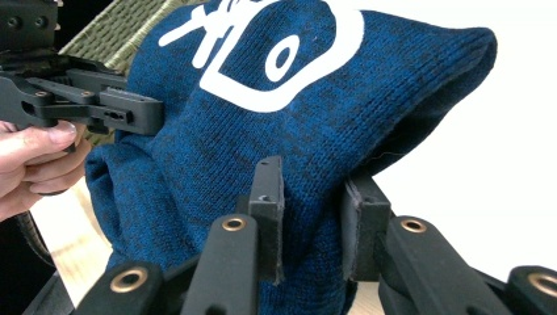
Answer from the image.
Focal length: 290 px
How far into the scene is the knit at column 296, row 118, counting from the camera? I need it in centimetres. 9.5 centimetres
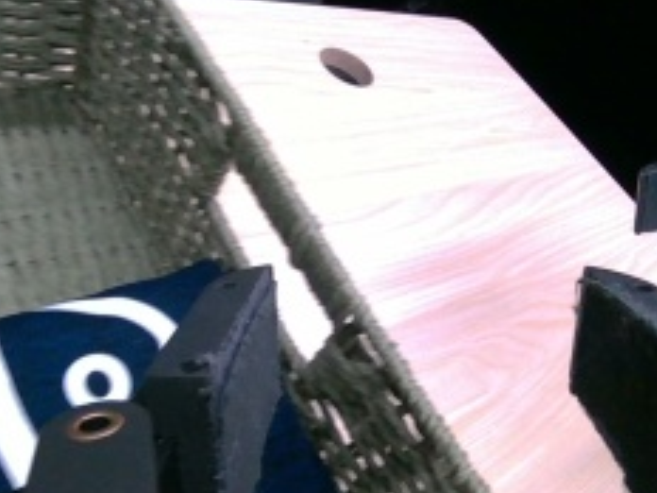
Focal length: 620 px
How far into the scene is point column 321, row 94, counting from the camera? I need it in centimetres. 48.3 centimetres
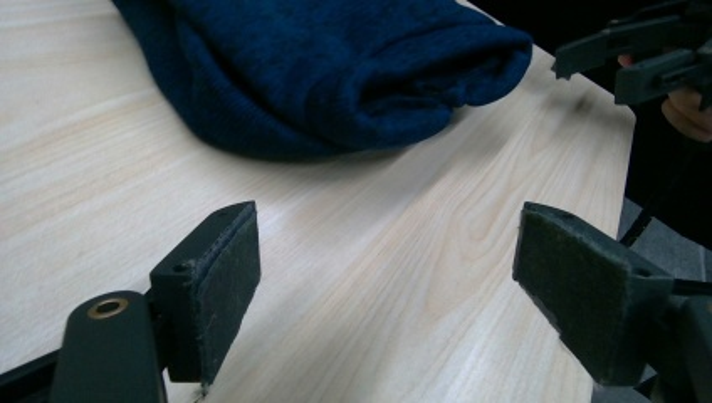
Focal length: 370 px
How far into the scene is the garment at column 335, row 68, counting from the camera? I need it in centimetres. 15.8 centimetres
